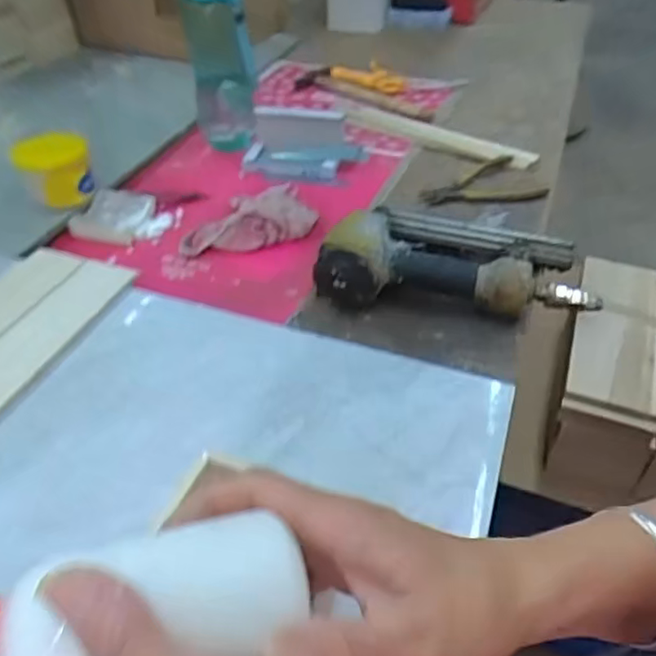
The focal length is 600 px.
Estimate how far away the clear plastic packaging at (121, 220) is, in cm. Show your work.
Opposite edges: (78, 213), (170, 227)
Real span across the view ~ 10.9 cm
Span in pixels = sqrt((170 - 78)**2 + (227 - 213)**2) = 93 px
Depth = focal length * real span / span in pixels = 600 * 10.9 / 93 = 70.3 cm
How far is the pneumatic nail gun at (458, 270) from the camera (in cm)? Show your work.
Opposite edges: (313, 281), (599, 297)
Real span across the view ~ 28.2 cm
Span in pixels = sqrt((599 - 313)**2 + (297 - 281)**2) = 286 px
Depth = focal length * real span / span in pixels = 600 * 28.2 / 286 = 59.2 cm
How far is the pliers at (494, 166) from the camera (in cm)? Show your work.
Opposite edges: (419, 194), (550, 188)
Real span across the view ~ 16.3 cm
Span in pixels = sqrt((550 - 419)**2 + (194 - 188)**2) = 131 px
Depth = focal length * real span / span in pixels = 600 * 16.3 / 131 = 74.7 cm
